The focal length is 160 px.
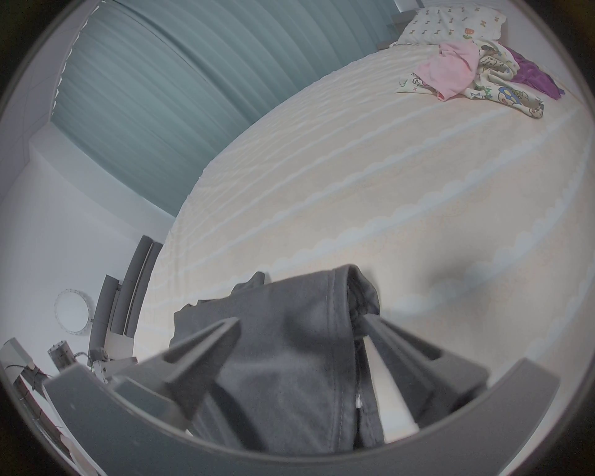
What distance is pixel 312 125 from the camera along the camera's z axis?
346mm

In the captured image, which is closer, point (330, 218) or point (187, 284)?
point (330, 218)

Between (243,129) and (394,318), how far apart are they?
1.630m

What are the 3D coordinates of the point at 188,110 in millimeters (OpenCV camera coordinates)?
(-959, -1129, 1000)

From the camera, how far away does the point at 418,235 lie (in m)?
0.116

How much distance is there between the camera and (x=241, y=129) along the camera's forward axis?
4.018ft

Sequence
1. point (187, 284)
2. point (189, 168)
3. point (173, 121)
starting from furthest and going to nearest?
point (189, 168) → point (173, 121) → point (187, 284)

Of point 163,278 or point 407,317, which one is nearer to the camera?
point 407,317

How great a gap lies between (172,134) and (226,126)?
0.578m

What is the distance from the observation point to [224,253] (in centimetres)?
27.5

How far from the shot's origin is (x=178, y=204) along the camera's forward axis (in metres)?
1.826

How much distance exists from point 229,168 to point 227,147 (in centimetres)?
59.6

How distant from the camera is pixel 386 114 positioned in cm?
21.2

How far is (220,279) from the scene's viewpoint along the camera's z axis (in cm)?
24.6

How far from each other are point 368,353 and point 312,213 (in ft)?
0.516

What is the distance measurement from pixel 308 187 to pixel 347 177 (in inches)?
2.34

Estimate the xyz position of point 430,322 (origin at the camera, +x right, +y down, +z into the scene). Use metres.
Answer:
(0.093, 0.058, 0.083)

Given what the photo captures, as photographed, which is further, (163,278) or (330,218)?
(163,278)

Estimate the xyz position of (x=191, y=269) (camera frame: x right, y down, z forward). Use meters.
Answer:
(-0.249, 0.073, 0.332)

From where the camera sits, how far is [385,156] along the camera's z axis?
17.4 cm

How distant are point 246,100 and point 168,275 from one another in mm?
1388

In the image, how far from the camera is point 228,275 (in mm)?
237

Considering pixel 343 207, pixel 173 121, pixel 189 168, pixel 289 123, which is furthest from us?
pixel 189 168
